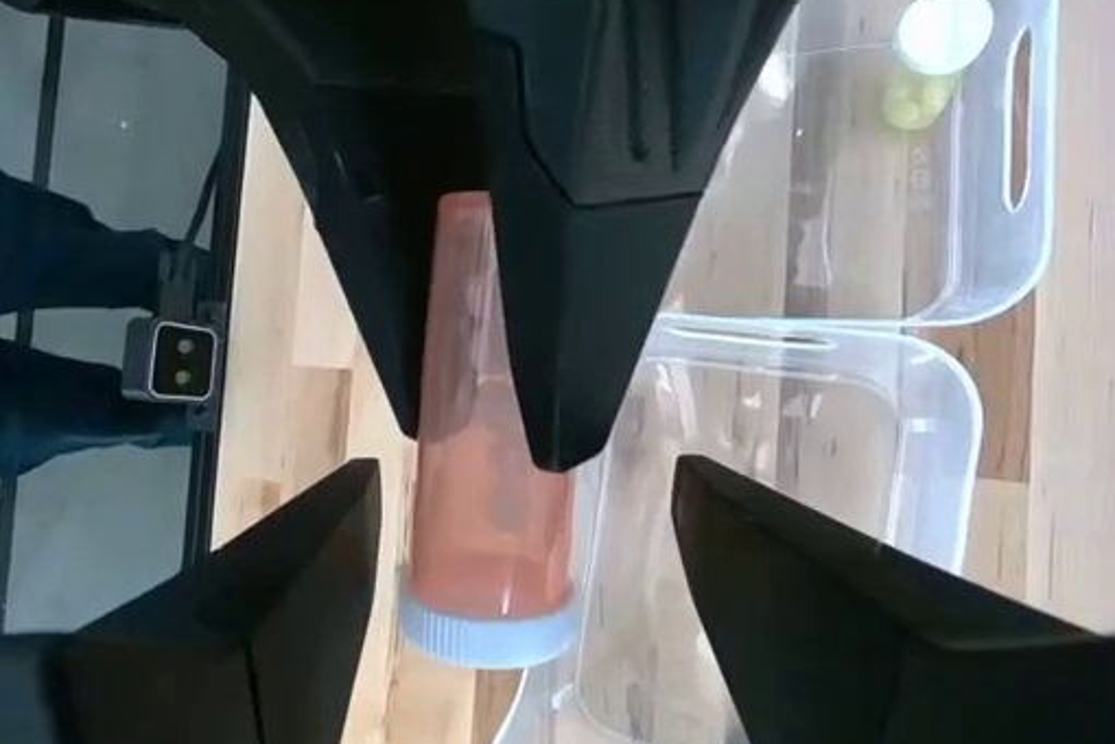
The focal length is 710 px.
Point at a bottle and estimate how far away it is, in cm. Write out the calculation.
Position in the image: (486, 585)
Endpoints: (488, 198), (488, 668)
Size in the image = 668 - 198 = 470 px
Actual size: about 6.3 cm
Depth = focal length * actual size / size in the image = 710 * 6.3 / 470 = 9.5 cm
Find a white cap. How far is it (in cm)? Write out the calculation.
Position in the image: (477, 644)
Endpoints: (402, 616), (573, 638)
Size in the image = sqrt((573 - 402)^2 + (638 - 616)^2) = 172 px
Actual size: about 2.4 cm
Depth = focal length * actual size / size in the image = 710 * 2.4 / 172 = 9.9 cm
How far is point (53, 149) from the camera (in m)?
1.766
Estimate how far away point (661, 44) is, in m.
0.063
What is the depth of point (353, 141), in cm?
9.6
